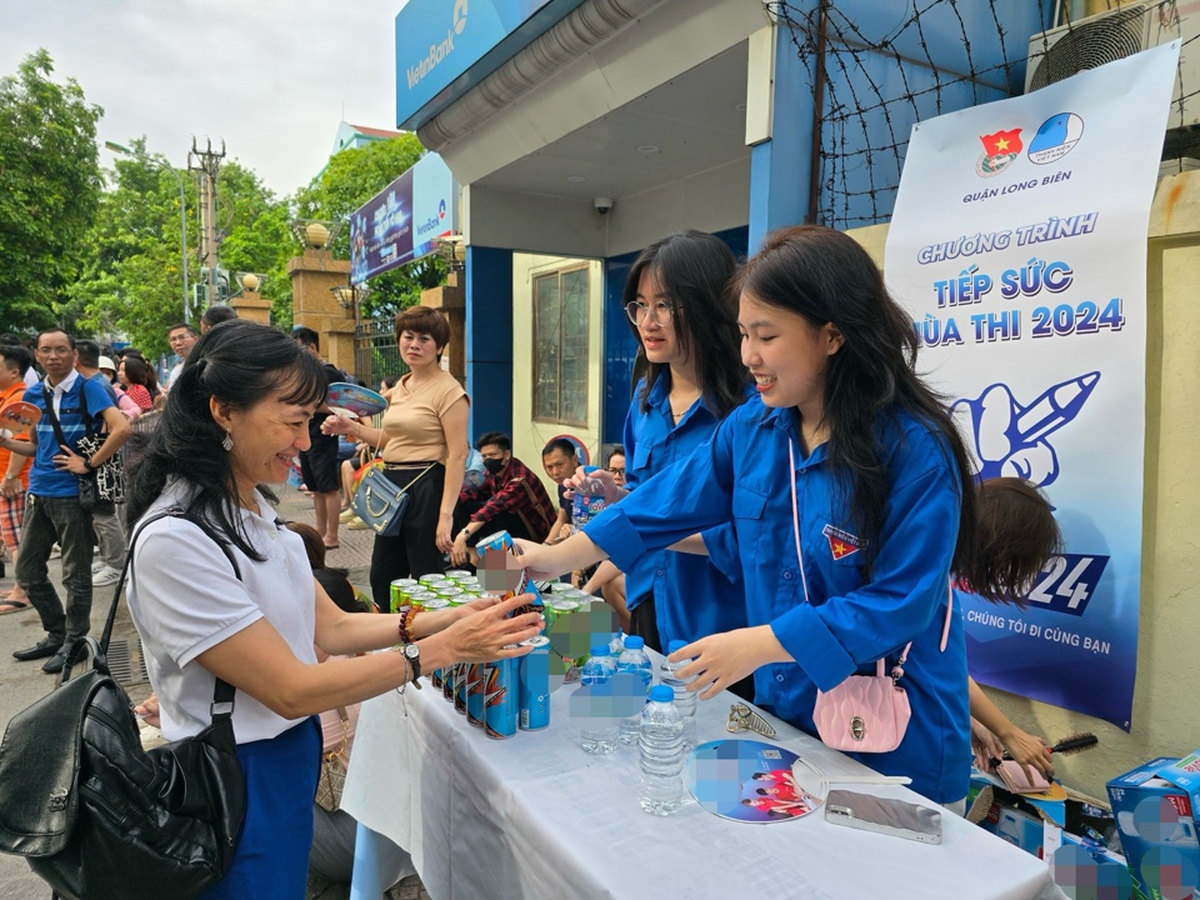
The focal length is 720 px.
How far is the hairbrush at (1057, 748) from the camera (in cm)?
243.4
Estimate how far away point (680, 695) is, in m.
1.519
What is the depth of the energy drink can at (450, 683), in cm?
177.4
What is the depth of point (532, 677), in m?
1.619
